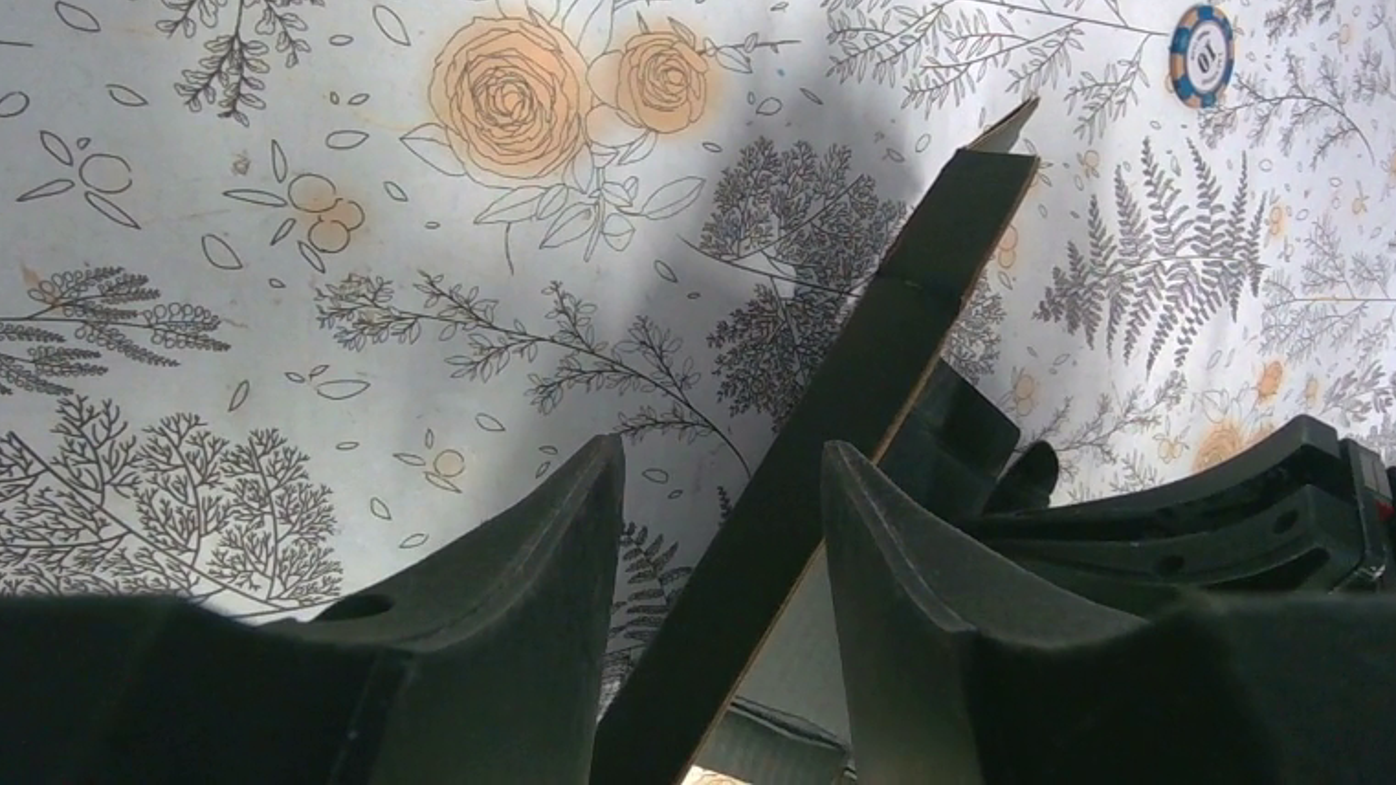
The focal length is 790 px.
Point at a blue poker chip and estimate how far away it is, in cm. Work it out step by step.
Position in the image: (1206, 37)
Edge pixels: (1202, 6), (1202, 107)
Size in pixels = 107 - 6 = 101 px
True size ~ 4.0 cm
Depth = focal length * true size / size in pixels = 790 * 4.0 / 101 = 31.3 cm
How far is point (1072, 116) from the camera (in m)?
0.290
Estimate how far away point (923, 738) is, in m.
0.071
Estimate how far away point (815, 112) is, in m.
0.235
